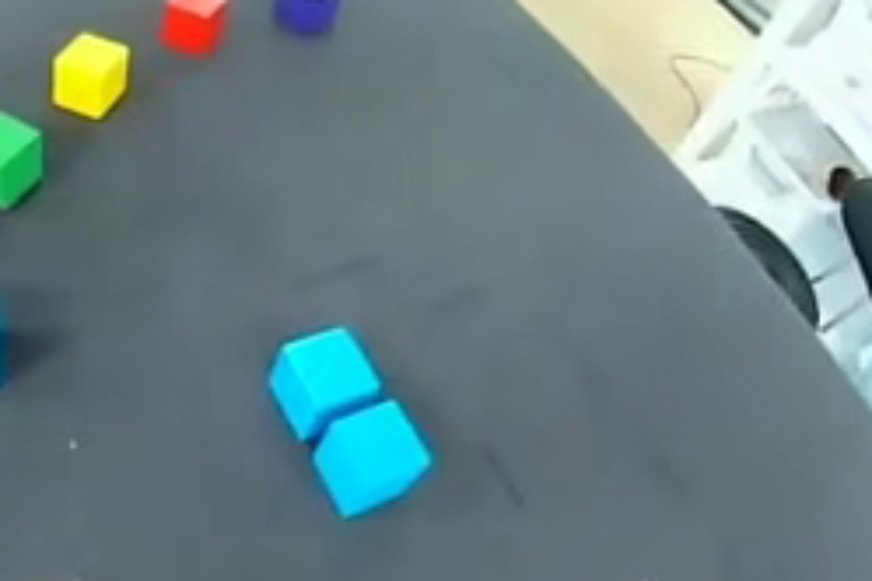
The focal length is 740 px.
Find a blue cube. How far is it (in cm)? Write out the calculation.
Position in the image: (376, 456)
Endpoints: (322, 480), (418, 436)
Size in the image = sqrt((418 - 322)**2 + (480 - 436)**2) = 106 px
Actual size ~ 4.0 cm
Depth = focal length * actual size / size in the image = 740 * 4.0 / 106 = 27.9 cm
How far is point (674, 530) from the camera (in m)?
0.329
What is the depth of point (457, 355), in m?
0.345
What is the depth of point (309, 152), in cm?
39.1
